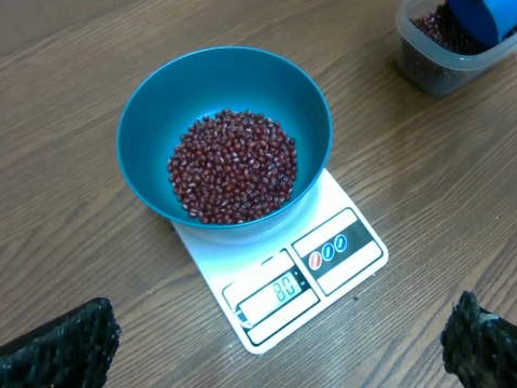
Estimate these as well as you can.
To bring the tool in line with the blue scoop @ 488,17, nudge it right.
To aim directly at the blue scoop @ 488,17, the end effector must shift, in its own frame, up.
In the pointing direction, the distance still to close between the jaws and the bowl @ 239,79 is 27.2cm.
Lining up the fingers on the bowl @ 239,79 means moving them 4.5cm left and 2.5cm up.
